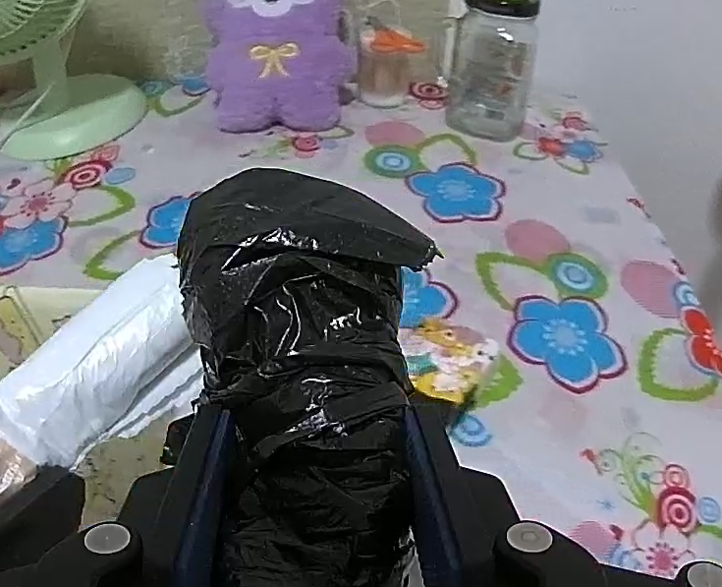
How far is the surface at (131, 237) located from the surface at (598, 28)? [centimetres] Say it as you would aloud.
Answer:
fifty-seven centimetres
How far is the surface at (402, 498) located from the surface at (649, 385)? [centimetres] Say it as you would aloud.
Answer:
thirty centimetres
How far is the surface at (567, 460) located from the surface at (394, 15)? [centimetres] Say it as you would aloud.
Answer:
fifty-two centimetres
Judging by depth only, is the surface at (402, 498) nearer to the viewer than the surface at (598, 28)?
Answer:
yes
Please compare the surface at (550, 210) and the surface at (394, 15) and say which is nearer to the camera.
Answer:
the surface at (550, 210)
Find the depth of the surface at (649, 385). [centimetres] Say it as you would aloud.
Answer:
thirty-five centimetres
